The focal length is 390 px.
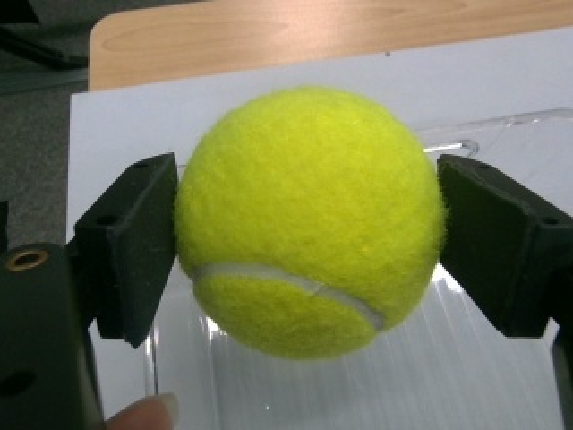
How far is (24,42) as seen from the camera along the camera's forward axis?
1018 millimetres

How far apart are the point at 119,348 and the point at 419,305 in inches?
5.45

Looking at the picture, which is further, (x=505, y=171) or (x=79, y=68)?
(x=79, y=68)

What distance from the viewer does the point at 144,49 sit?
28.3cm

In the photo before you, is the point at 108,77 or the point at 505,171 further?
the point at 108,77

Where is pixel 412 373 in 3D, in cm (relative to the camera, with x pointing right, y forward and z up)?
(5.5, 16.9, -6.9)

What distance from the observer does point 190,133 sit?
0.226m

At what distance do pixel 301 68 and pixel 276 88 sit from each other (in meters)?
0.023

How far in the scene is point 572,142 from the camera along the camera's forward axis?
22.5 cm

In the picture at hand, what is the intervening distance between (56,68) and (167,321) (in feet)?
4.004

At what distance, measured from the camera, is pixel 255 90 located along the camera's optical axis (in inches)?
9.43

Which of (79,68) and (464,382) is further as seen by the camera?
(79,68)

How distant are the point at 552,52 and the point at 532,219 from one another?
0.248 meters

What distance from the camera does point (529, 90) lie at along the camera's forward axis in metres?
0.241

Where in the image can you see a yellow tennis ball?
(308, 219)

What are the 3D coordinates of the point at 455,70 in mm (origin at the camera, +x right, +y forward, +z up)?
(107, 247, 92)

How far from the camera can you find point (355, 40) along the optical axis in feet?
0.947

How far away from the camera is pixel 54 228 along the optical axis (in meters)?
0.937
